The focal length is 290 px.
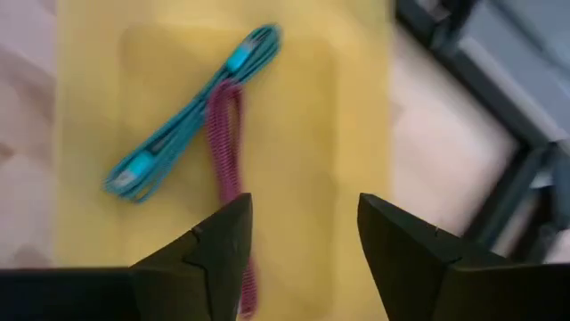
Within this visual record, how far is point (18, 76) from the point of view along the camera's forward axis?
7.81 inches

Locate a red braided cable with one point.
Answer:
(228,160)

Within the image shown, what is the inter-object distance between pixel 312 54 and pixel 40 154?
0.705 ft

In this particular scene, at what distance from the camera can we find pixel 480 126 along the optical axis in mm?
277

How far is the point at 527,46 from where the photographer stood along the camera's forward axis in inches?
10.32

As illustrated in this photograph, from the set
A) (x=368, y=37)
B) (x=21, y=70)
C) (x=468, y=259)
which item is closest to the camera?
(x=468, y=259)

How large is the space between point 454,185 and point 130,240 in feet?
0.92

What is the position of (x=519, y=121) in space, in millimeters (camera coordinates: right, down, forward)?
(221, -35, 268)

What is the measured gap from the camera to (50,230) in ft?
0.66

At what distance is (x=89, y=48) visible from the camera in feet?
0.68

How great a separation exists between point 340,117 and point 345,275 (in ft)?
0.44

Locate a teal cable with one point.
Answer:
[192, 114]

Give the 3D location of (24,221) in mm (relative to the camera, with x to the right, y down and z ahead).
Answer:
(-176, 42, 197)

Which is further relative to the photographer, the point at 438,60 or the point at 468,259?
the point at 438,60

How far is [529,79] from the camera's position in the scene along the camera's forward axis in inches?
10.46

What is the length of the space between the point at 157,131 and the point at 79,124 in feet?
0.18

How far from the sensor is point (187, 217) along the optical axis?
21.9 cm

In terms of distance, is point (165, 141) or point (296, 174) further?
point (296, 174)

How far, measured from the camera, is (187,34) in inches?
8.78
